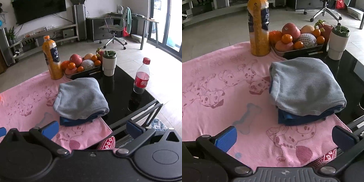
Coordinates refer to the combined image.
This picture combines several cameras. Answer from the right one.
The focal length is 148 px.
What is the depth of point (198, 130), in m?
0.397
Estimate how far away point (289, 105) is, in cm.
41.8
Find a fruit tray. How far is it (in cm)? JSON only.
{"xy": [301, 51], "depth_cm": 64.7}
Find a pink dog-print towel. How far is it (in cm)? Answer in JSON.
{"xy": [206, 91], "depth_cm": 50.4}
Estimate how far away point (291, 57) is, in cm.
65.1
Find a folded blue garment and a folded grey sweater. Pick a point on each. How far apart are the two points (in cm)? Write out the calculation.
Folded blue garment: pixel (296, 119), depth ≈ 41.8 cm
Folded grey sweater: pixel (304, 83), depth ≈ 45.1 cm
Offset in the image plane ≈ 10.7 cm
Depth offset = 45.1 - 41.8 = 3.3 cm
Straight-line distance = √(offset in the image plane² + depth offset²) = √(10.7² + 3.3²) = 11.2 cm
